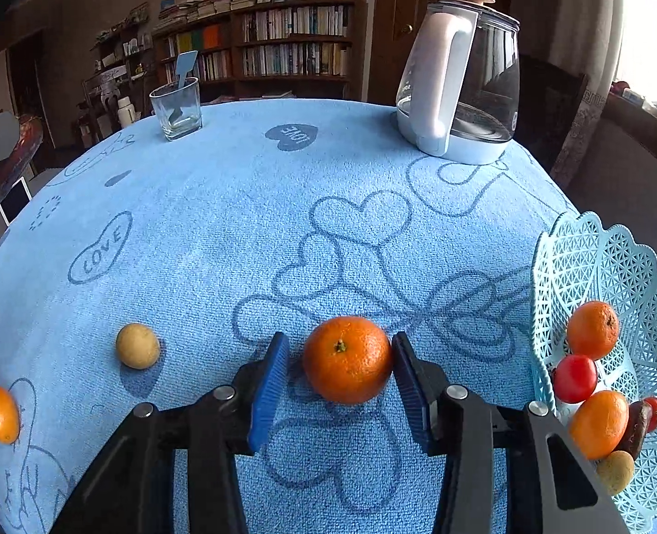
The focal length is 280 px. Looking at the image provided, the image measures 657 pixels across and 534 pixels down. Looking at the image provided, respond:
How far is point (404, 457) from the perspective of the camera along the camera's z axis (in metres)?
0.099

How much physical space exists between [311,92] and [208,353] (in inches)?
74.47

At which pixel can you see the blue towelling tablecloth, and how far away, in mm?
(249, 198), 214 mm

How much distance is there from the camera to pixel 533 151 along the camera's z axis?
80.8 cm

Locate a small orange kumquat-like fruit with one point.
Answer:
(1, 413)

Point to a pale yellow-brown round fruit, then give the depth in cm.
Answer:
(136, 346), 11.3 cm

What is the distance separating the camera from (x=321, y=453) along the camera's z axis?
10.2cm

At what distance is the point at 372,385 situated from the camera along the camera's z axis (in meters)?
0.102

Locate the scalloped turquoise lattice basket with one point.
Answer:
(652,289)

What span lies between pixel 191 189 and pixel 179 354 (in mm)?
156

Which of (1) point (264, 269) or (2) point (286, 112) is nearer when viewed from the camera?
(1) point (264, 269)

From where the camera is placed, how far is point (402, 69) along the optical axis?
1407 millimetres

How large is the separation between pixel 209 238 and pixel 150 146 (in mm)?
250

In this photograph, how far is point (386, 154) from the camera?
268mm

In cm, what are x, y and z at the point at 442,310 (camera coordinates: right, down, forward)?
(6.5, 2.5, 14.9)

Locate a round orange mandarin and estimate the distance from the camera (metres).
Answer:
(346, 359), 0.103 metres

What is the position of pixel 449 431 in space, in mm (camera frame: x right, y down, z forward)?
(34, 46, 63)

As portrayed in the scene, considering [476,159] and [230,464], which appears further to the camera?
[476,159]

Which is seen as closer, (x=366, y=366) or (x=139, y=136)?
(x=366, y=366)

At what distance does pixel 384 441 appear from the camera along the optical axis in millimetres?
105

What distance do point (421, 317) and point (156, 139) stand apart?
0.415 metres

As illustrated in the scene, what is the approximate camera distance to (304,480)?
9.4 centimetres
